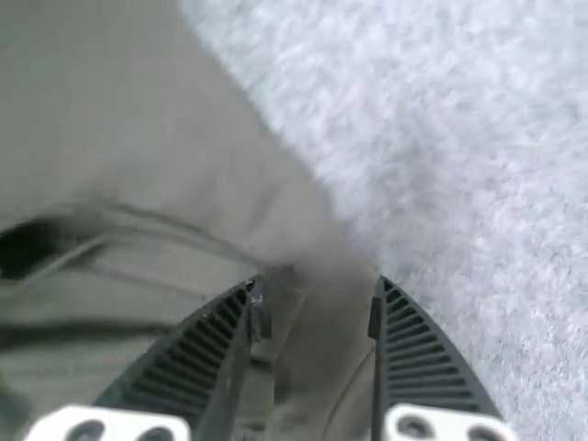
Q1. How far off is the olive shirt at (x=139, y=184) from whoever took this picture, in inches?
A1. 5.8 inches

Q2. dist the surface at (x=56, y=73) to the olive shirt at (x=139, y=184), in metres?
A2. 0.044 metres

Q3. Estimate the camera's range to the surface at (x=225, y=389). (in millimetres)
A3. 91 millimetres

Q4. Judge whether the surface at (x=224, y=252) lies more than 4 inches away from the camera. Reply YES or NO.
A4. YES

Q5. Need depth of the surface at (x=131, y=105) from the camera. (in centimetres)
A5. 14.5 centimetres

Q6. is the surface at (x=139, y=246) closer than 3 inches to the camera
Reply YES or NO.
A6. NO

